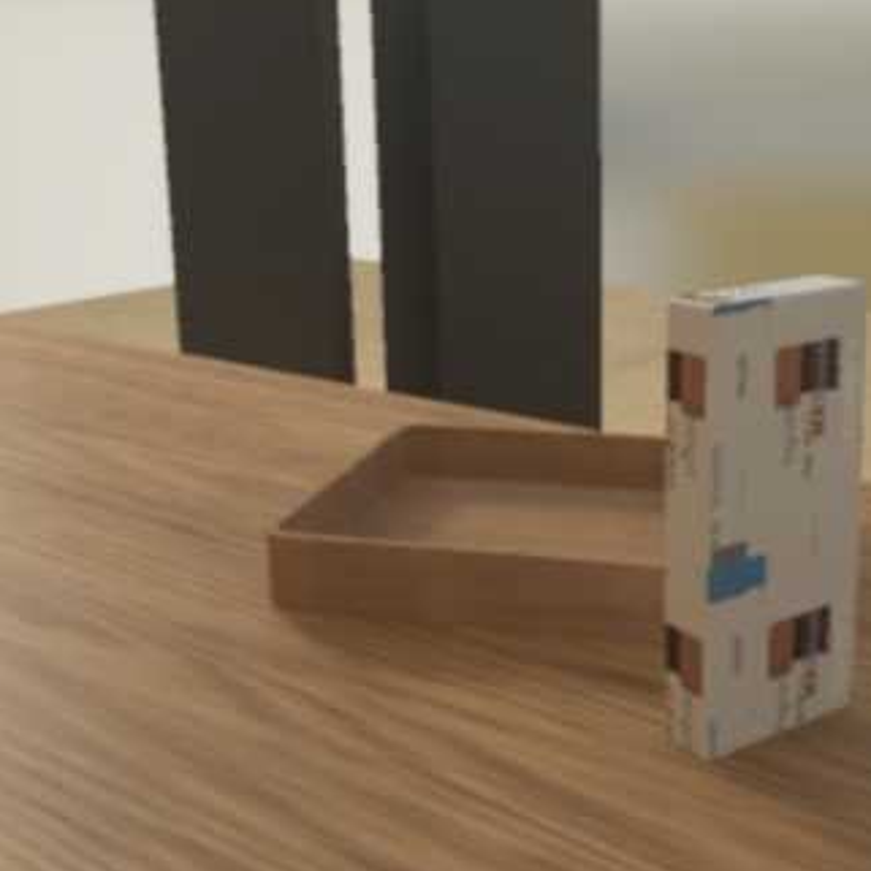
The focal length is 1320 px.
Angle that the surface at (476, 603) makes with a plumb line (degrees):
0°
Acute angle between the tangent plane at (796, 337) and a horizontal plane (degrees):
90°
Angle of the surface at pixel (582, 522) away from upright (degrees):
90°
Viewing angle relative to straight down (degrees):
74°
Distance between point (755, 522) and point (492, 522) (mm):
158 mm
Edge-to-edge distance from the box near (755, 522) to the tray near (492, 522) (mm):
20 mm
